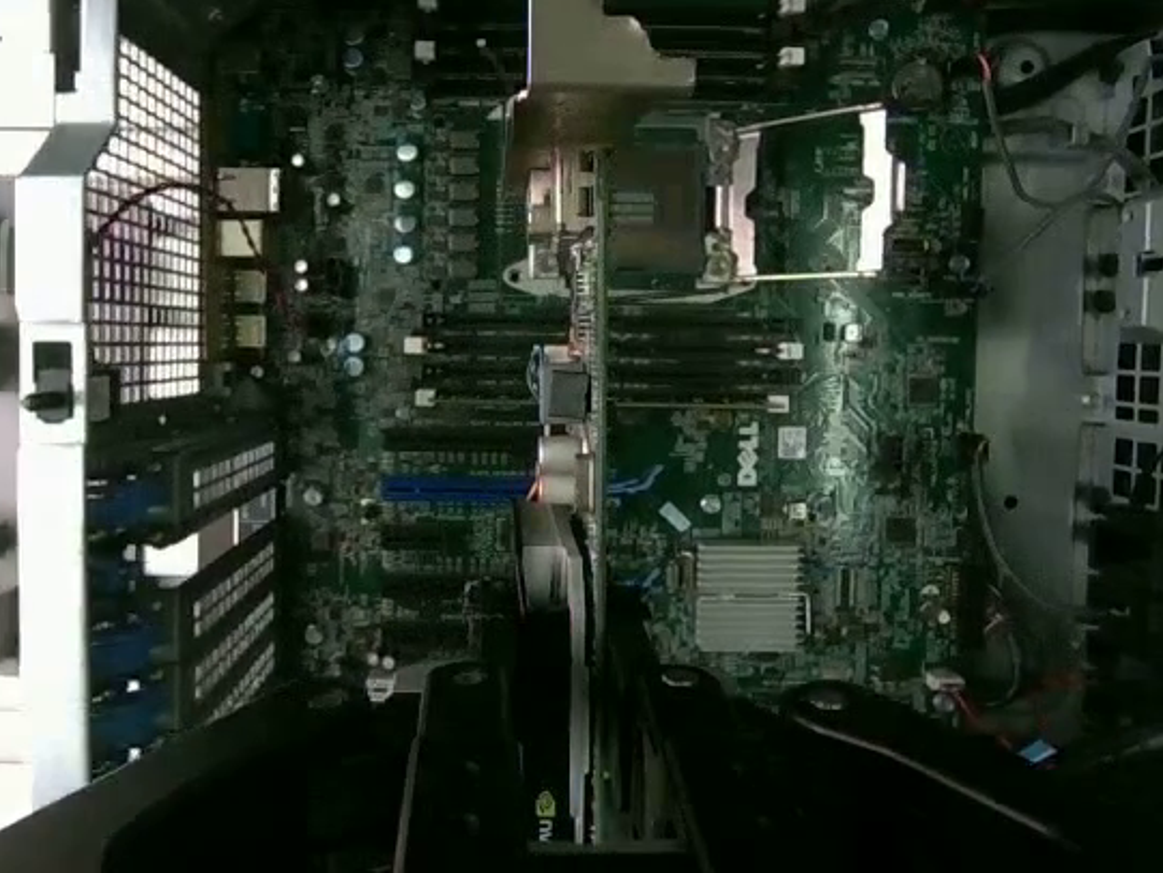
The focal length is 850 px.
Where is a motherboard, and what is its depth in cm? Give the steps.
Pixel: (764, 250)
Opposite edges: (225, 338), (973, 348)
Apparent size = √((973 - 225)² + (348 - 338)²) = 748 px
Physical size ≈ 30.1 cm
Depth = focal length · physical size / apparent size = 850 · 30.1 / 748 = 34.2 cm
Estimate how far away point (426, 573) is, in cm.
35.2
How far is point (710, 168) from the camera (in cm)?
34.0
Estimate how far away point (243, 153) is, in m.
0.338
